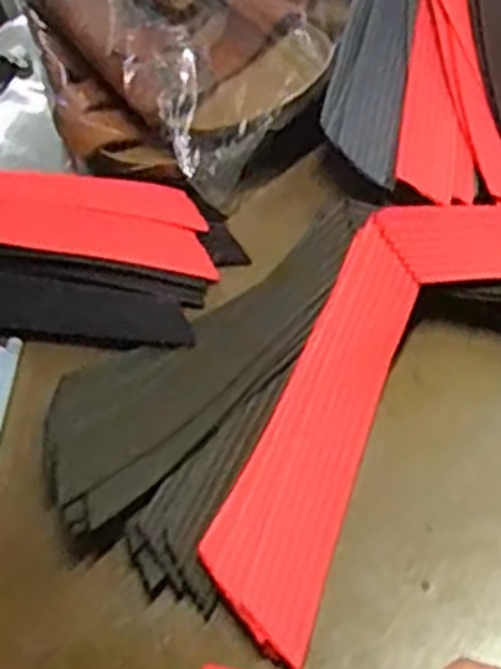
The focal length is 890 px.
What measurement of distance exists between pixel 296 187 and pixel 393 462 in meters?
0.211

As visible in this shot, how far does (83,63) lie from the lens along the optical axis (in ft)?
1.945

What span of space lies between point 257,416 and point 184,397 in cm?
3.8

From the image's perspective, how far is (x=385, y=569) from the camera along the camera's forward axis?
0.398 meters

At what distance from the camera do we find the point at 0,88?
68.5 cm

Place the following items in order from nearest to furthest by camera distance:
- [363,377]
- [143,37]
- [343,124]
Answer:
[363,377] → [343,124] → [143,37]

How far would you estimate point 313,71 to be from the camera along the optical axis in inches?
21.06

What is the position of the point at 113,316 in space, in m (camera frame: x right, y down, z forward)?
(-0.076, -0.011, 0.516)

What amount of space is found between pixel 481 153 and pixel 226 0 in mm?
197

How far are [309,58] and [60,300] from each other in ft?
0.678

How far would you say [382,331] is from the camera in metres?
0.453

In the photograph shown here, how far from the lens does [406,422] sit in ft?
1.447

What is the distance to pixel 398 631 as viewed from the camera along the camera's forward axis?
383 millimetres

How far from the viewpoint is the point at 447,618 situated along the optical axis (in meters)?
0.384

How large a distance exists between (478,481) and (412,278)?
0.107 metres

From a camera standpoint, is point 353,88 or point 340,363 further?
point 353,88

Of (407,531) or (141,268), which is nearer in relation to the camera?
(407,531)

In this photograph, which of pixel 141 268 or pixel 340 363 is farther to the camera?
pixel 141 268

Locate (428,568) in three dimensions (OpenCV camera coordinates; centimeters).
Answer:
(7.9, 10.3, 39.7)

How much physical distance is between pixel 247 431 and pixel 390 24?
262mm

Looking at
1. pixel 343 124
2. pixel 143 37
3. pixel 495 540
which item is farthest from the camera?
pixel 143 37

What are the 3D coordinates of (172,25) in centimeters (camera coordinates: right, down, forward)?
(-4.9, -19.6, 56.6)

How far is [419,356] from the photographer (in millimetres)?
463
